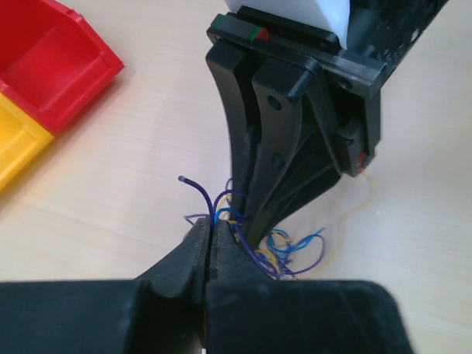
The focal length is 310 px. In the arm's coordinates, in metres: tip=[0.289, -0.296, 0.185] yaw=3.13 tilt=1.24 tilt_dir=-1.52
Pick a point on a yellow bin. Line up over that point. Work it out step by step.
Yellow bin: at (1, 124)
Where the gripper would land: (249, 263)
Offset right in the image ≈ -0.324 m
Offset up in the image ≈ 0.186 m
Image right, in the arm's axes = (cos(yaw), sin(yaw)) = (cos(3.13), sin(3.13)) = (-1.000, 0.012)
Image up, in the arm's axes = (-sin(yaw), cos(yaw)) = (-0.012, -1.000)
Move = offset right × image right + offset up × image up = -0.324 × (-1.000, 0.012) + 0.186 × (-0.012, -1.000) = (0.322, -0.190) m
New position = tip + move = (0.289, -0.296) + (0.322, -0.190) = (0.611, -0.486) m
Length of the move = √(0.322² + (-0.190)²) = 0.374 m
Lined up already (within 0.02 m)? 0.374 ≥ 0.02, so no
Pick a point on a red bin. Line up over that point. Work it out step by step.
Red bin: at (39, 52)
Where the gripper would land: (249, 263)
Offset right in the image ≈ -0.287 m
Offset up in the image ≈ 0.298 m
Image right, in the arm's axes = (cos(yaw), sin(yaw)) = (cos(3.13), sin(3.13)) = (-1.000, 0.012)
Image up, in the arm's axes = (-sin(yaw), cos(yaw)) = (-0.012, -1.000)
Move = offset right × image right + offset up × image up = -0.287 × (-1.000, 0.012) + 0.298 × (-0.012, -1.000) = (0.283, -0.301) m
New position = tip + move = (0.289, -0.296) + (0.283, -0.301) = (0.572, -0.597) m
Length of the move = √(0.283² + (-0.301)²) = 0.413 m
Lined up already (within 0.02 m)? 0.413 ≥ 0.02, so no
